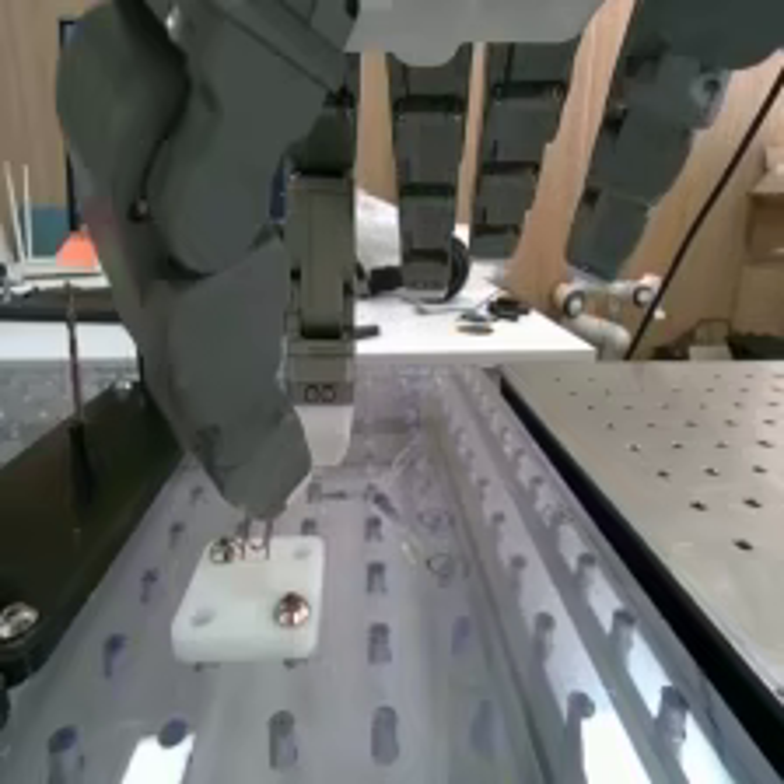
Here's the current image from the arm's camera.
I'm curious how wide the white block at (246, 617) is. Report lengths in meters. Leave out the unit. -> 0.039
